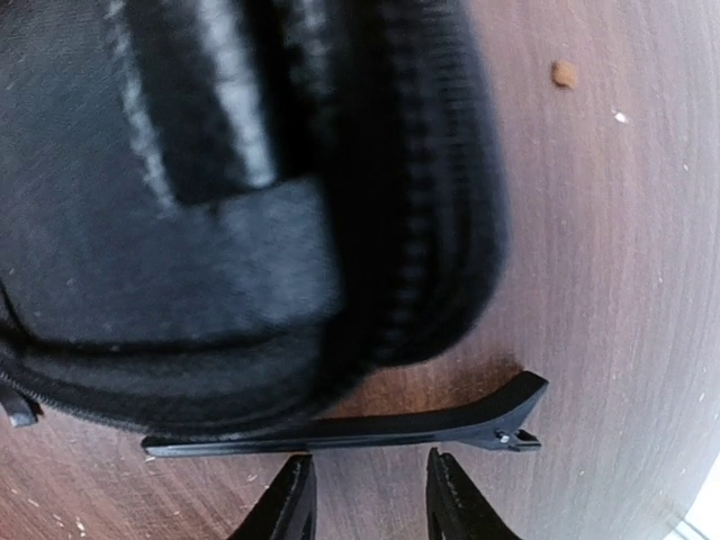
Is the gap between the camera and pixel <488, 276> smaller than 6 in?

yes

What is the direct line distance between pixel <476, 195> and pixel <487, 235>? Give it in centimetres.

1.1 cm

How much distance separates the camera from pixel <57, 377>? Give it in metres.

0.069 m

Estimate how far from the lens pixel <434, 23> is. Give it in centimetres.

7.7 cm

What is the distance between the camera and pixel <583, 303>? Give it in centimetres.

11.4 cm

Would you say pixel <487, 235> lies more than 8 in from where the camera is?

no

